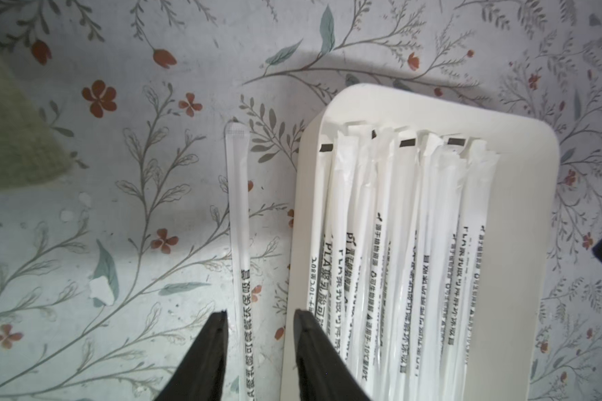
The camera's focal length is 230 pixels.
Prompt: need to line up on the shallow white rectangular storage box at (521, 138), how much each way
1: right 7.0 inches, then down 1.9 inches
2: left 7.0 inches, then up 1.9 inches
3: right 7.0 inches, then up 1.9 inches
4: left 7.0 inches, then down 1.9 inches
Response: 3

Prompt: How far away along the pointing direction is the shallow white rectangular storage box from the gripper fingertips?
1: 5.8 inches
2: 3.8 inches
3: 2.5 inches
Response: 2

